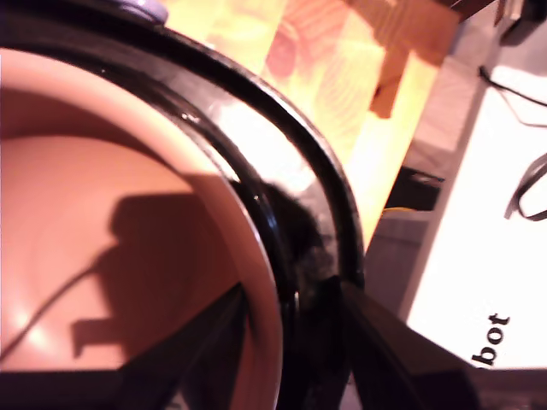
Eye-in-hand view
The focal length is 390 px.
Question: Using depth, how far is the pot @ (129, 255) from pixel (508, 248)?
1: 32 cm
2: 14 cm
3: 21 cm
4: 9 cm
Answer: 1

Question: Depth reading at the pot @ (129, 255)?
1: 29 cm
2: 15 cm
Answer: 2

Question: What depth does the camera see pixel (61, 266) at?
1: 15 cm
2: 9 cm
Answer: 1

